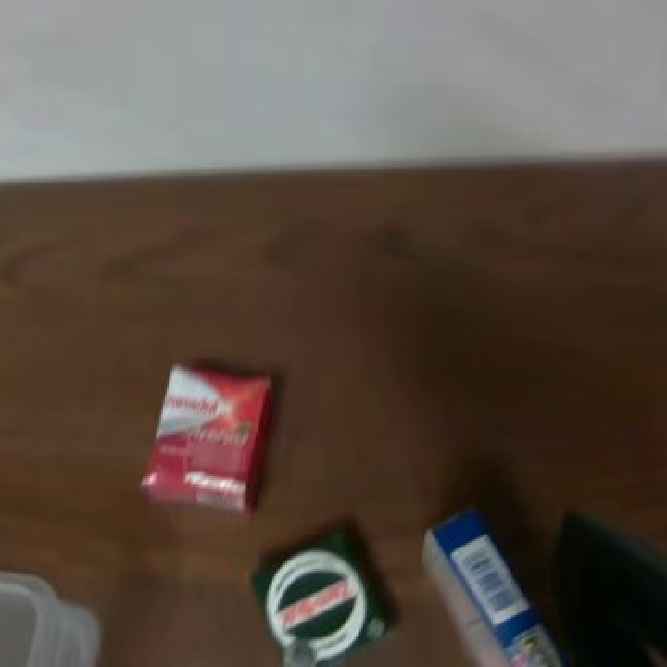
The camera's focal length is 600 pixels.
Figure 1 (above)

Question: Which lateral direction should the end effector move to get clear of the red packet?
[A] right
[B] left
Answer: [A] right

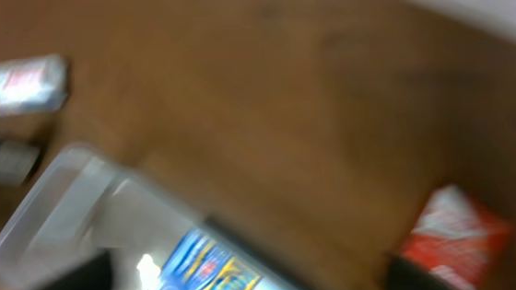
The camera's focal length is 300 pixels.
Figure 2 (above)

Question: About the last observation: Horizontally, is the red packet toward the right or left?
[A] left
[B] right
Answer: [B] right

